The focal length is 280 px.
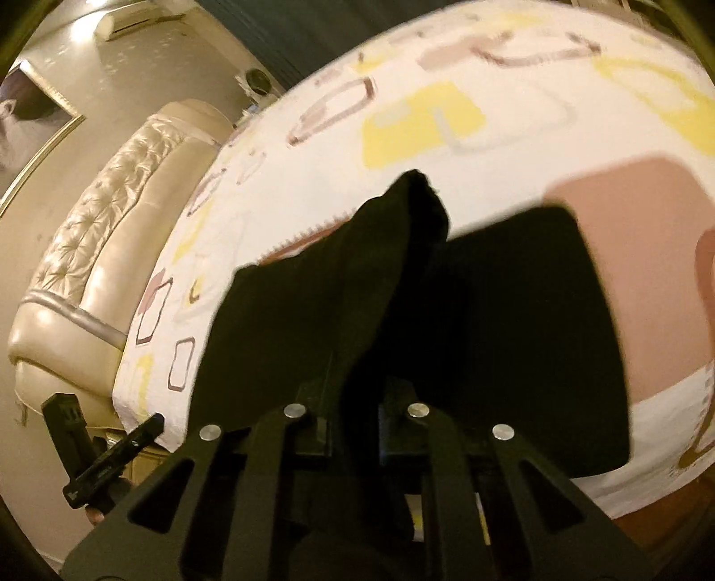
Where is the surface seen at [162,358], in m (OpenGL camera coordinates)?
(-0.427, -0.154, -0.476)

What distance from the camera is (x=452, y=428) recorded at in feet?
0.216

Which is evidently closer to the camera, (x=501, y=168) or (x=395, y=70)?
(x=501, y=168)

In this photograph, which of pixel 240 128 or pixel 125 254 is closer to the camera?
pixel 125 254

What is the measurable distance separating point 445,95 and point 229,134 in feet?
5.710

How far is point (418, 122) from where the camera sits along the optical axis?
322mm

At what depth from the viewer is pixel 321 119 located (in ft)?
1.844

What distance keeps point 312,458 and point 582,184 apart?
251mm

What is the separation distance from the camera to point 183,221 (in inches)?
38.73

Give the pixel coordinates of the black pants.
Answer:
(514, 340)

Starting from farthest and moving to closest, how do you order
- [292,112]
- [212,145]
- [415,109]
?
[212,145] → [292,112] → [415,109]

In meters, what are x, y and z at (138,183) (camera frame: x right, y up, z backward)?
(-1.104, 0.525, -0.982)

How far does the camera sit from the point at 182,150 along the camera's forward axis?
3.926 feet

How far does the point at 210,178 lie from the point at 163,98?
129.7 cm

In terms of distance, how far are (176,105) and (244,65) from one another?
1.422 meters

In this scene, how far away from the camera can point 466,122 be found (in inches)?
10.52

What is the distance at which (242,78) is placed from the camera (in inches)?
73.12

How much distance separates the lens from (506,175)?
205 millimetres
